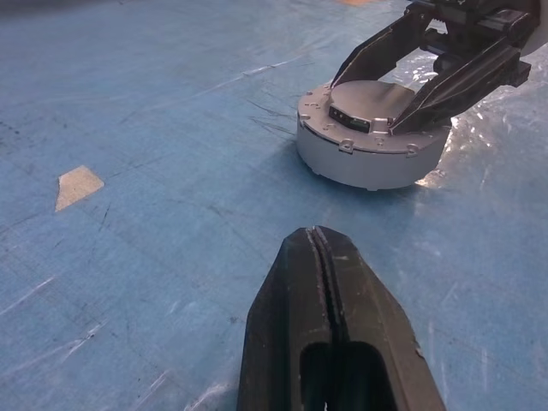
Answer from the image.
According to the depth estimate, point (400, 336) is 6.1 centimeters from the camera.
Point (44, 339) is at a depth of 12.2 centimeters.
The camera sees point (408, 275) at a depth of 16.5 centimeters.
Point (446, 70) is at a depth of 17.2 centimeters.
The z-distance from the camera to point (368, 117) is 18.5 centimeters.
